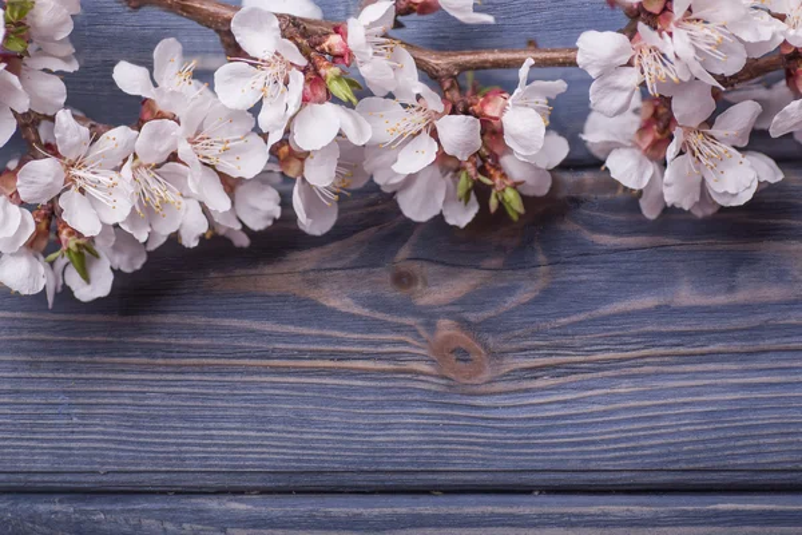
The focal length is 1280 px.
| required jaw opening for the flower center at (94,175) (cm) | 1.6 |
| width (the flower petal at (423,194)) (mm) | 13 |
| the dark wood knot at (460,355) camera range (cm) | 31.0 |
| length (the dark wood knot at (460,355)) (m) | 0.018 |
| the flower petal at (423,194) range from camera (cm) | 29.5 |
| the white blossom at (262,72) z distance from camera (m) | 0.271 |
